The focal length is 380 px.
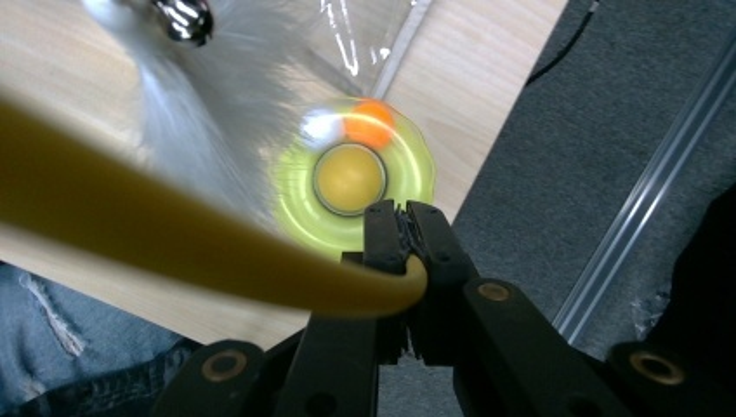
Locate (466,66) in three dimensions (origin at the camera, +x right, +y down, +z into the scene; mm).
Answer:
(79, -114, 303)

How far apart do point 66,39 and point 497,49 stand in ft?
1.10

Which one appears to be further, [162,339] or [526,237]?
[526,237]

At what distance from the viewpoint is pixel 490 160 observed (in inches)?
38.65

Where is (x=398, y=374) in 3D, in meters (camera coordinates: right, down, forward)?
(0.089, 0.479, 1.085)

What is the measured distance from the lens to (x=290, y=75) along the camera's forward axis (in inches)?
11.61

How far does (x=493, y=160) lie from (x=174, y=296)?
850 millimetres

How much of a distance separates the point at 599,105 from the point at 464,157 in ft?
2.85

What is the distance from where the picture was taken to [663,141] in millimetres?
992

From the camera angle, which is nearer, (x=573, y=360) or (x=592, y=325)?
(x=573, y=360)

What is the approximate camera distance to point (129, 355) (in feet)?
1.17

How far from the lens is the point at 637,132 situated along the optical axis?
3.235 ft

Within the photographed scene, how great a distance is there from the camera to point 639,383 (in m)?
0.05

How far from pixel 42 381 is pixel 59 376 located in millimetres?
14

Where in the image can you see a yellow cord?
[131, 228]

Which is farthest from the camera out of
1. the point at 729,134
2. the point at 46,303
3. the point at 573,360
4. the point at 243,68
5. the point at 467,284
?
the point at 729,134

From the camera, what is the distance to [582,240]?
3.360ft

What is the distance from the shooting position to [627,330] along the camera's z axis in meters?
1.06
